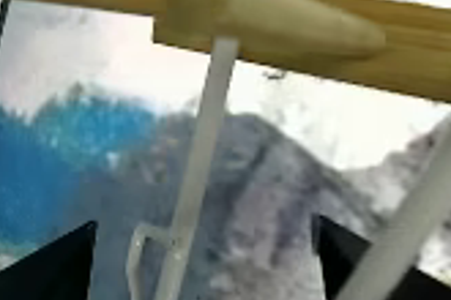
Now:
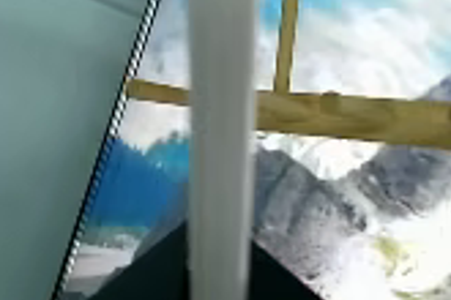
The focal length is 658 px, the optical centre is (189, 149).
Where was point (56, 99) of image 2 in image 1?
out of view
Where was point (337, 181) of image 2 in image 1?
[363, 173]
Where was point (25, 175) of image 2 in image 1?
out of view
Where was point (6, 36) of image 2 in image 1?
out of view
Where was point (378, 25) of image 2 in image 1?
out of view
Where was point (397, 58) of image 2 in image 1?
out of view
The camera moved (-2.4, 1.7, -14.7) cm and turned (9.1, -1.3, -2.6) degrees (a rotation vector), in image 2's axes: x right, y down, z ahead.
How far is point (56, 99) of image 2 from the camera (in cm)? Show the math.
Match in image 1: out of view, so can't triangulate
Depth by eye ≈ 39.5 cm
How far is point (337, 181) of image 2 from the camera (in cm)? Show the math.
Match in image 1: (363, 173)
Lens distortion: small
With the camera's turn undone = (363, 173) rotated by (-9.1, 1.3, 2.6) degrees = (379, 288)
Parallax in y = 288 − 181 = 107 px
Pixels from centre = 288 − 149 = 139 px
Depth = (focal length × move down − pixels from centre × move ahead) ÷ parallax = (658 × 1.7 − 139 × (-14.7)) ÷ 107 = (1118.6 − (-2043.3)) ÷ 107 = 3161.9 ÷ 107 = 29.6 cm
